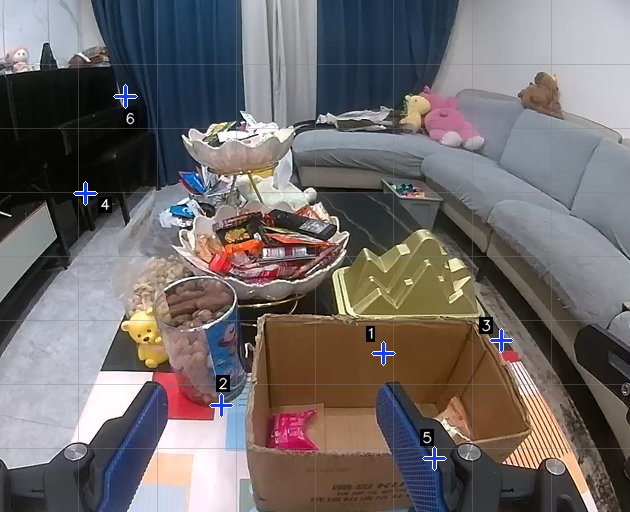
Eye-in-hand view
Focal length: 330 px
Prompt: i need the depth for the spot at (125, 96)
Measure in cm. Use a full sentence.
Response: The distance from the camera to the spot at (125, 96) comes out to 211.8 centimetres.

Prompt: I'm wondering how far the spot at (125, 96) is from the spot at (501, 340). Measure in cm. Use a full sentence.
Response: The distance from the spot at (501, 340) to the spot at (125, 96) is 283.1 centimetres.

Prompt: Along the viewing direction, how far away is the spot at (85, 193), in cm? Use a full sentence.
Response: The spot at (85, 193) is at a depth of 162.2 centimetres.

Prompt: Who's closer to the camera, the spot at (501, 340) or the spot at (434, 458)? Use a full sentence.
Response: Measured from the camera, the closer of the spot at (501, 340) and the spot at (434, 458) is the spot at (434, 458).

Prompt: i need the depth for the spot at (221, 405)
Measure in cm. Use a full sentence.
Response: The camera sees the spot at (221, 405) at a depth of 37.8 centimetres.

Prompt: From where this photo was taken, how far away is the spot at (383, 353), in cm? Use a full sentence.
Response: The depth of the spot at (383, 353) is 33.7 centimetres.

